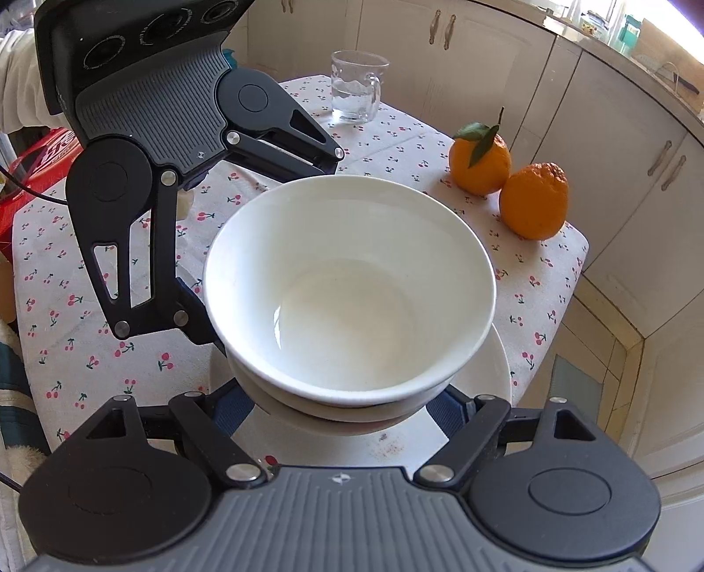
Which would the camera see as farther away: the white plate at pixel (500, 365) or the spot at pixel (436, 292)?
The white plate at pixel (500, 365)
How far is the spot at pixel (457, 117) from where the picture was taken? Roughly is fine.
100cm
Depth to the bench at pixel (88, 352), please. Roughly is fine.
21cm
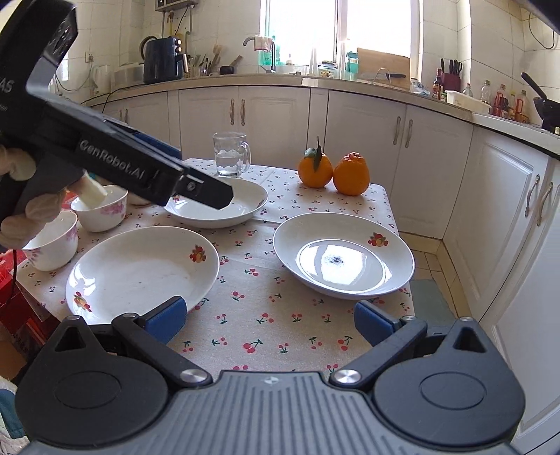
Which would the camera see as farther away: the spot at pixel (319, 366) or the stained plate at pixel (343, 256)?
The stained plate at pixel (343, 256)
How far is the spot at pixel (222, 291) from where the picture was taken? Roughly is fine.
28cm
Depth to the spot at pixel (104, 100), please. Roughly is fine.
135cm
